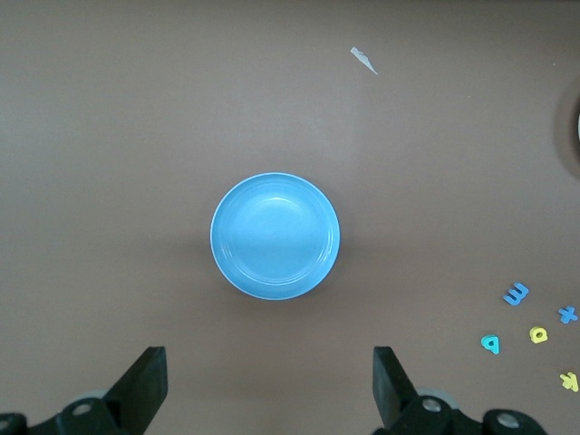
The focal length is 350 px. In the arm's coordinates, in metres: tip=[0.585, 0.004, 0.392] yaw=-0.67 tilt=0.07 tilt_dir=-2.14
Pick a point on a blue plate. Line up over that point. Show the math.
Blue plate: at (275, 236)
Going straight down, the gripper lands at: (284, 223)
Error right in the image ~ -0.015 m
Error up in the image ~ -0.020 m
Image right, in the arm's axes = (cos(yaw), sin(yaw)) = (cos(-0.67), sin(-0.67)) = (0.784, -0.621)
Image up, in the arm's axes = (-sin(yaw), cos(yaw)) = (0.621, 0.784)
Move = error right * image right + error up * image up = -0.015 * (0.784, -0.621) + (-0.020) * (0.621, 0.784) = (-0.024, -0.006) m
Goal = tip + move = (0.585, 0.004) + (-0.024, -0.006) = (0.561, -0.002) m
Distance to move = sqrt((-0.024)**2 + (-0.006)**2) = 0.025 m
Lined up to begin with (within 0.02 m)? 0.025 >= 0.02, so no
